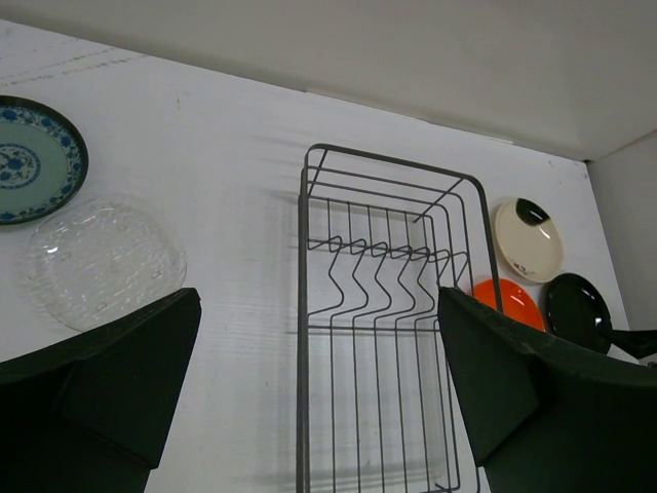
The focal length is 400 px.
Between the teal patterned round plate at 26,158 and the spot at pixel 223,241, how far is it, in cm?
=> About 22.5 cm, straight-line.
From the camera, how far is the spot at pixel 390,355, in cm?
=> Its depth is about 52.8 cm.
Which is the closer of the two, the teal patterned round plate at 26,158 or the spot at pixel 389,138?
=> The teal patterned round plate at 26,158 sits closer.
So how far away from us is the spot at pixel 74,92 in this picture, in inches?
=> It's about 18.6 in away.
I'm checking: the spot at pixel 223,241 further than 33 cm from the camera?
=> Yes.
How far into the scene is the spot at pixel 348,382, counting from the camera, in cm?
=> It's about 49.5 cm away.
